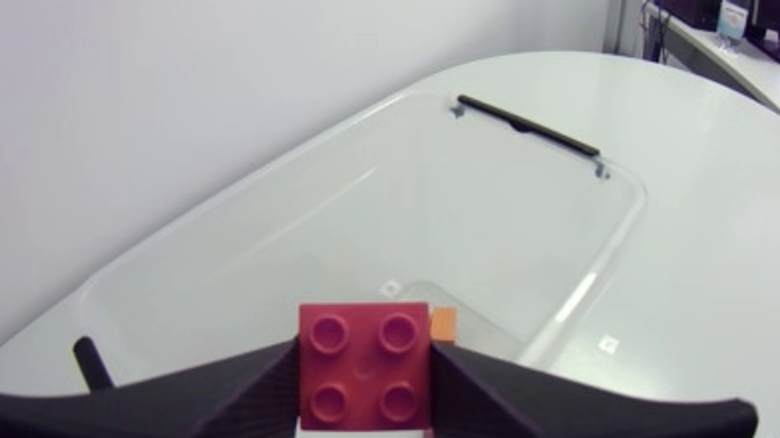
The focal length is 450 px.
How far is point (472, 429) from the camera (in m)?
0.069
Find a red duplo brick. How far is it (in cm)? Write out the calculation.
Position in the image: (365, 369)
Endpoints: (364, 303), (364, 429)
Size in pixels = 429 - 303 = 126 px
Physical size ≈ 2.9 cm
Depth = focal length · physical size / size in pixels = 450 · 2.9 / 126 = 10.4 cm
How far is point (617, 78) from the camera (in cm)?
69.8
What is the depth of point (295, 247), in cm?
46.5
